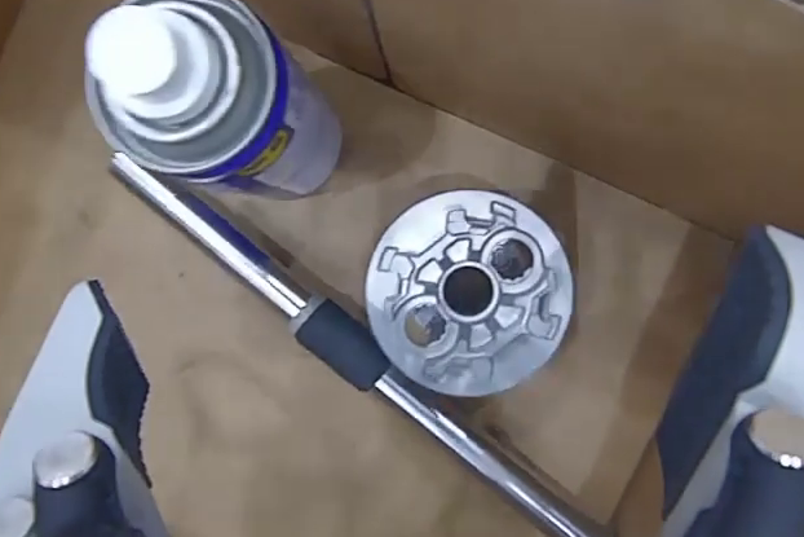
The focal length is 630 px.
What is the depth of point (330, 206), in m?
0.237
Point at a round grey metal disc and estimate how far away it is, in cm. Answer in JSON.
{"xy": [471, 298], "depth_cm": 21.0}
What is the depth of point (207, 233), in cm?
22.6
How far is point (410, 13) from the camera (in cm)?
15.4
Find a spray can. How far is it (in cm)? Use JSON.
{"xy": [189, 84], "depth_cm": 13.0}
